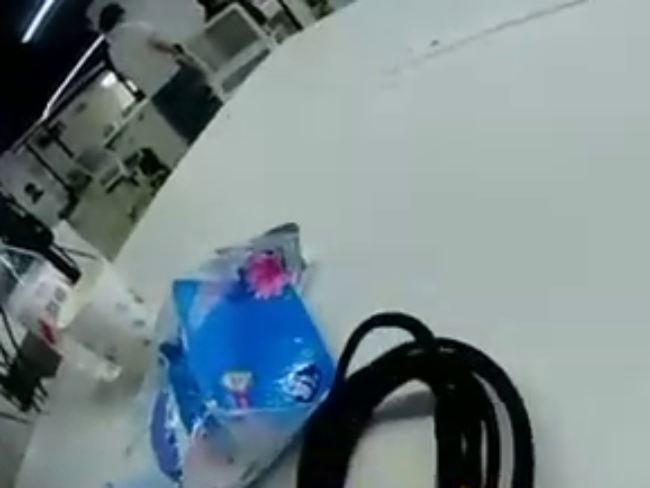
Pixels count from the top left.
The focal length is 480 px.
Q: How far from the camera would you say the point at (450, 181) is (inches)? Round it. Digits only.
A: 11
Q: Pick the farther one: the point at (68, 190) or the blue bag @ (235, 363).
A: point at (68, 190)
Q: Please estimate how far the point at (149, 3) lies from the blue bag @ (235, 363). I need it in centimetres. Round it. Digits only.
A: 515
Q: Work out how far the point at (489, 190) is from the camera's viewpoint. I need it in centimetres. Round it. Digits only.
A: 25
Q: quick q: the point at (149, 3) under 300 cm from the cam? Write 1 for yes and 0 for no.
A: 0
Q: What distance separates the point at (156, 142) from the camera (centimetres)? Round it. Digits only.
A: 427
